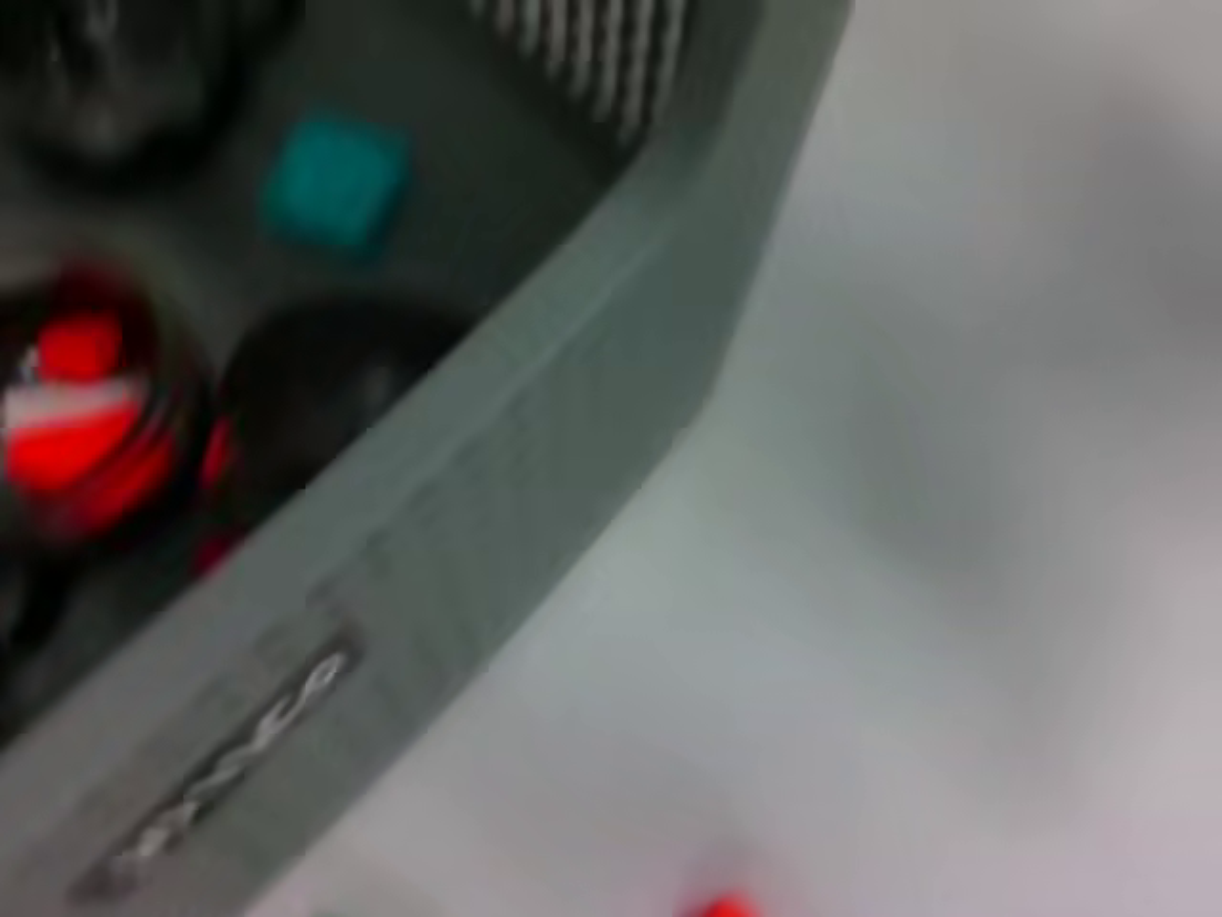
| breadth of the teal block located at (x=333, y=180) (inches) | 1.6 |
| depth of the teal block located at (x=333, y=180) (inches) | 14.1 |
